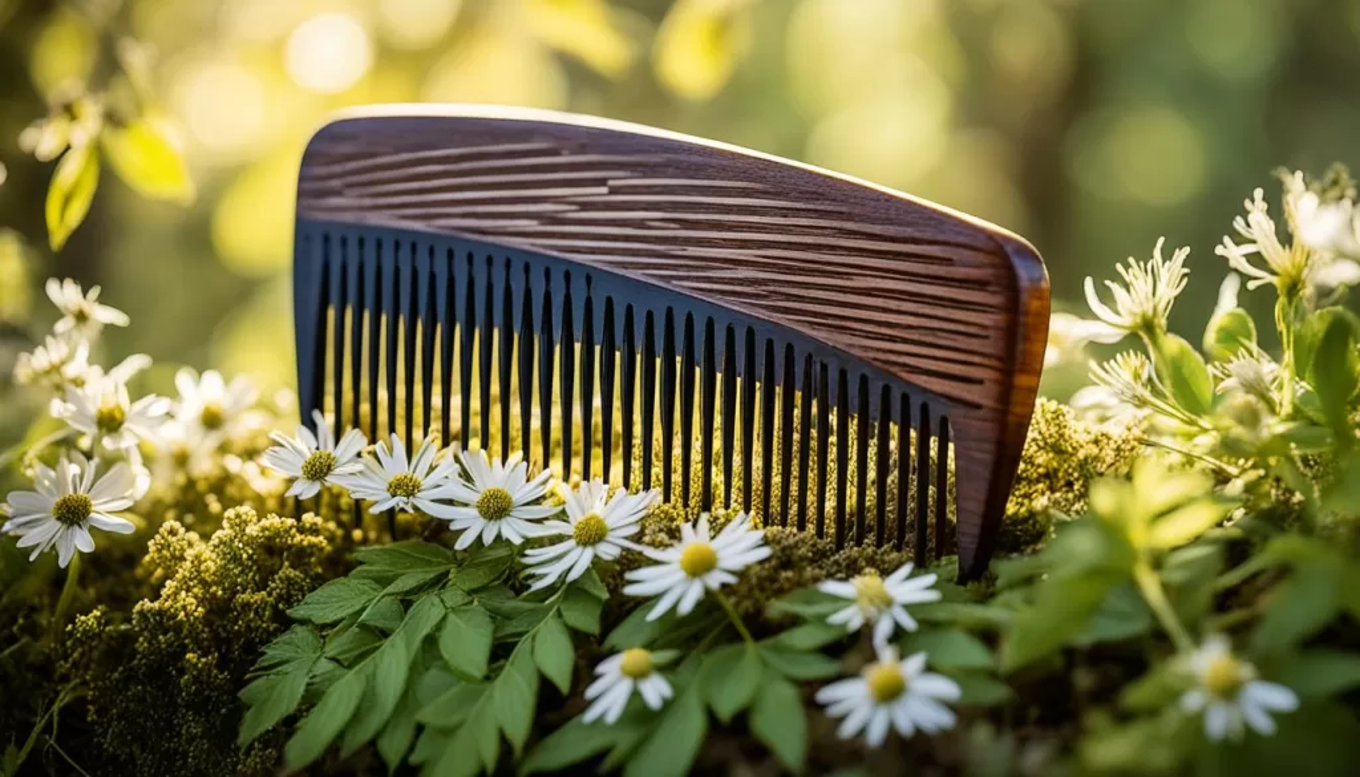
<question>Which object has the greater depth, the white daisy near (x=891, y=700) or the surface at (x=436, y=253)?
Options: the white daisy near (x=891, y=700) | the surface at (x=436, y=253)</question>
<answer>the surface at (x=436, y=253)</answer>
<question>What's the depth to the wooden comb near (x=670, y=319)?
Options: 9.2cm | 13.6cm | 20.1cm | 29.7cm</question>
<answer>29.7cm</answer>
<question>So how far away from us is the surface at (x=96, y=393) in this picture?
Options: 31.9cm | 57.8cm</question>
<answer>31.9cm</answer>
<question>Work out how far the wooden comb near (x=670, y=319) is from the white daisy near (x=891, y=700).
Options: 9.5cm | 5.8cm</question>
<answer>9.5cm</answer>
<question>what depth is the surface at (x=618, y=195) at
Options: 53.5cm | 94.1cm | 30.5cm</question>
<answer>30.5cm</answer>
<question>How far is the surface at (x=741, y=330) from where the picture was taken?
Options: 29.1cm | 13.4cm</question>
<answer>29.1cm</answer>
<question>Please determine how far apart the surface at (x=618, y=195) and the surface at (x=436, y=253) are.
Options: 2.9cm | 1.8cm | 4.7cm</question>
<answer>4.7cm</answer>
